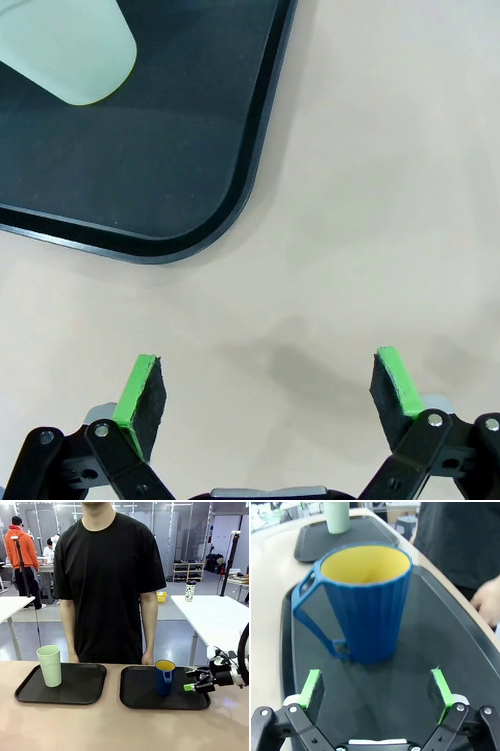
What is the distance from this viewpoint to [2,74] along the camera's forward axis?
23.3 cm

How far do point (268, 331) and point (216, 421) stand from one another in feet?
0.204

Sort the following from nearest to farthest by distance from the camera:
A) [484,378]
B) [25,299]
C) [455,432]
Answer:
[455,432], [484,378], [25,299]

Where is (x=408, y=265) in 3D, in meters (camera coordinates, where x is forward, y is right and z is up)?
(0.202, 0.090, -0.009)

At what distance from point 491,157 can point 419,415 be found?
0.190 metres

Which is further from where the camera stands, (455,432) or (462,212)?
(462,212)

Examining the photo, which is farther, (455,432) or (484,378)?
(484,378)

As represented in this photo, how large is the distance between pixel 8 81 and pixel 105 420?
0.897 ft

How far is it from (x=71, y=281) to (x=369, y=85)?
0.222m

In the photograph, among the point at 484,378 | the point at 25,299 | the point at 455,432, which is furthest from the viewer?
the point at 25,299

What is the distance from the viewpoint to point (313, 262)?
20.6cm

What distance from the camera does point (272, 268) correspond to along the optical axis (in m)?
0.208

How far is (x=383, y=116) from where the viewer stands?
0.209 metres

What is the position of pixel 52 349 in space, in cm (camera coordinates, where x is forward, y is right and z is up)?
(21.5, -12.8, -6.3)

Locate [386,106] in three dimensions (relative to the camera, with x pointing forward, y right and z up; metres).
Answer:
(0.209, 0.082, 0.088)

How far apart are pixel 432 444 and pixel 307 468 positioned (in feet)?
0.487

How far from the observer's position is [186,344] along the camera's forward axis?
0.209 meters

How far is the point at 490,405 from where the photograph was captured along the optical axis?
191mm

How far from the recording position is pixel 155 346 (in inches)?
8.26

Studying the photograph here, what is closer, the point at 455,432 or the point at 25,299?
the point at 455,432

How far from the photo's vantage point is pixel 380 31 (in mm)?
213

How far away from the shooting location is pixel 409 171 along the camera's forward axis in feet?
0.674

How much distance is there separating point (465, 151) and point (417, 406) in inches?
6.96
